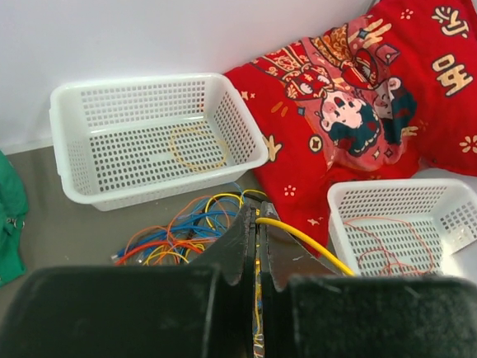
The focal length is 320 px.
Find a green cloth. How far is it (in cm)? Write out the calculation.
Location: (7, 198)
Edges: (8, 161), (8, 281)
Size in pixels = 281 - 161 = 120 px
Actual size ≈ 18.3 cm
Depth = focal length × actual size / size in pixels = 320 × 18.3 / 120 = 48.8 cm
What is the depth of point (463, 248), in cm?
67.9
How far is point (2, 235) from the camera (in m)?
0.445
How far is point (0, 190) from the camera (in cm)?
47.4
